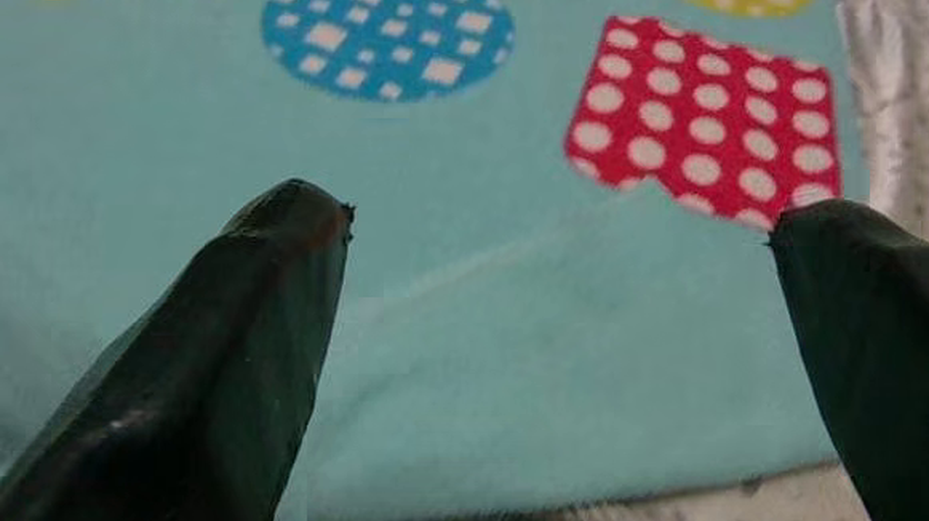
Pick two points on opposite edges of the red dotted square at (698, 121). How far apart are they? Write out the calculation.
True span ≈ 13.4 cm
Edge pixels: (583, 87), (838, 162)
Apparent span = sqrt((838 - 583)^2 + (162 - 87)^2) = 266 px
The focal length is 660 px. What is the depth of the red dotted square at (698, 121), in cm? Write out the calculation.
Depth = focal length * true span / apparent span = 660 * 13.4 / 266 = 33.2 cm
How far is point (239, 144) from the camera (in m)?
0.279
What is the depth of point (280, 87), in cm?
30.6
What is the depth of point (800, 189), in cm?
31.3
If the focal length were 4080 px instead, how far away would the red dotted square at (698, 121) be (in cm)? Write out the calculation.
Depth = focal length * true span / apparent span = 4080 * 13.4 / 266 = 205.5 cm
